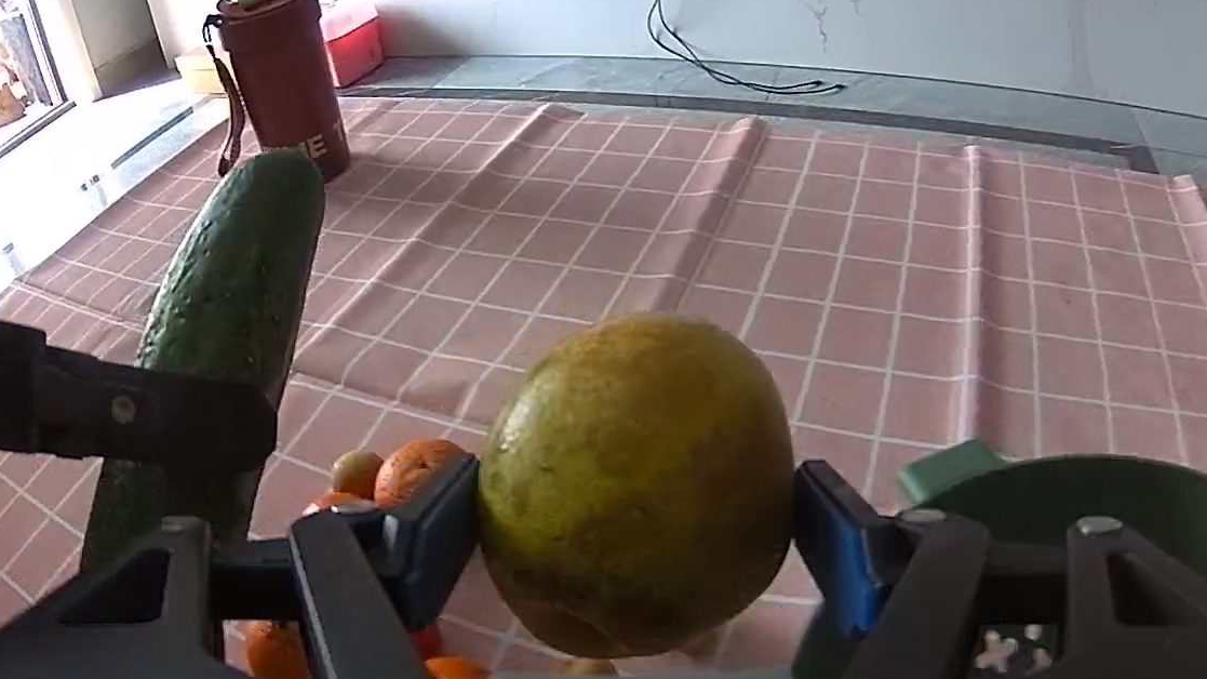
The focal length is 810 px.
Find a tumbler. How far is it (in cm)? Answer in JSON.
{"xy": [281, 72], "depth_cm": 54.7}
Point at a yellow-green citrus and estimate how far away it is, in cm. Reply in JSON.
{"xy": [638, 489], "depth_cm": 11.0}
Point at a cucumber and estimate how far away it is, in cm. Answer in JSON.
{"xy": [238, 310], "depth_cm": 14.9}
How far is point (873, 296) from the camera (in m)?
0.431
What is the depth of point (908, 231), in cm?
47.7
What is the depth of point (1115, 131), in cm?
142.0
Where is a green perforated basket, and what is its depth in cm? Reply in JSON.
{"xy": [1194, 527], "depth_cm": 21.0}
